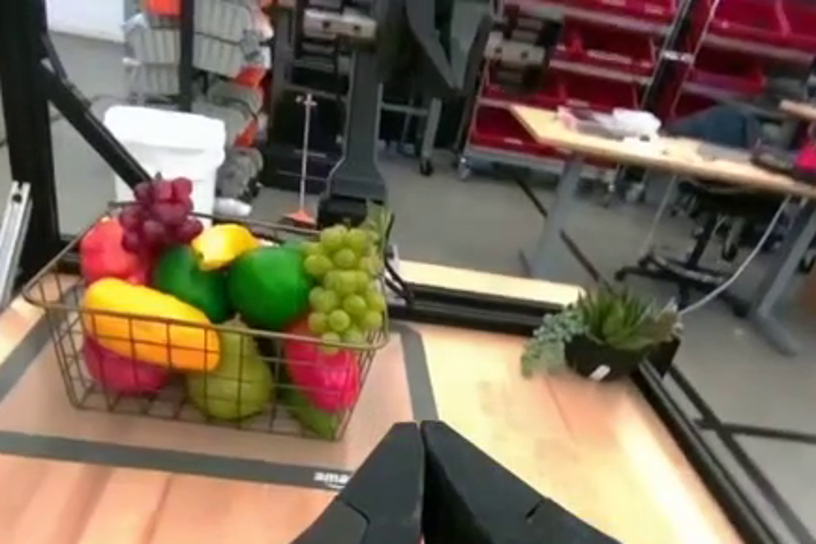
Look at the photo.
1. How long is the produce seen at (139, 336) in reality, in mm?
Roughly 105 mm.
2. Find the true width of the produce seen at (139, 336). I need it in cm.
Around 5.6 cm, I'd say.
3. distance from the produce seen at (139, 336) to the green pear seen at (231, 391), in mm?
Best guess: 89 mm.
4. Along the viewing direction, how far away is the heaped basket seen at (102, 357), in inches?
It's roughly 19.8 in from the lens.
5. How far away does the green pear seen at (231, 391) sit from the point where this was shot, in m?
0.514 m from the camera.
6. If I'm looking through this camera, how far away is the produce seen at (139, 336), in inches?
It's 18.5 in away.
